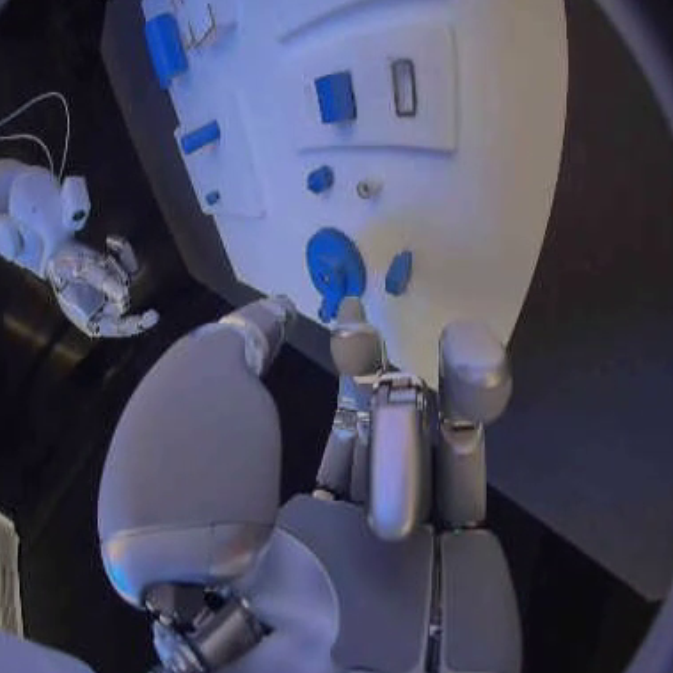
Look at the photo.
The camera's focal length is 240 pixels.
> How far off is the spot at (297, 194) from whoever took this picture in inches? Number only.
7.9
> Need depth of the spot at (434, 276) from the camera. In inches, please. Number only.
6.5
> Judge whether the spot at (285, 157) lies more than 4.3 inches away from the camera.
yes
